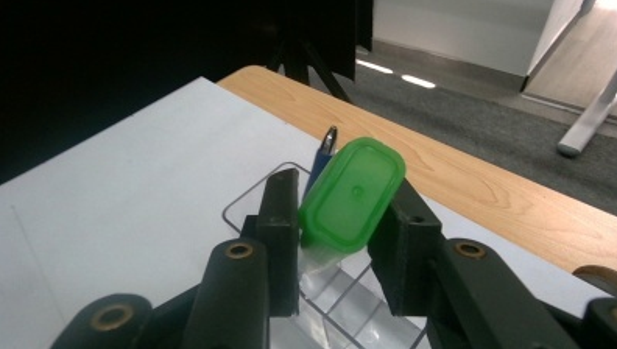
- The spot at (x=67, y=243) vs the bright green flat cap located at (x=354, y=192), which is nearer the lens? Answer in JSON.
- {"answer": "bright green flat cap located at (x=354, y=192)"}
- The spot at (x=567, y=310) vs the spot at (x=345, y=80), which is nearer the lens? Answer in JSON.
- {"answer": "spot at (x=567, y=310)"}
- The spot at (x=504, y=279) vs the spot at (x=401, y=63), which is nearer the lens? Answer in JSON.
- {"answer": "spot at (x=504, y=279)"}
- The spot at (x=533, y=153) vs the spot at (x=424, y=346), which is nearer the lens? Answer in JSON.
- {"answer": "spot at (x=424, y=346)"}
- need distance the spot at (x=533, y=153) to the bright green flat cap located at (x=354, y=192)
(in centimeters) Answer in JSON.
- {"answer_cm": 139.3}
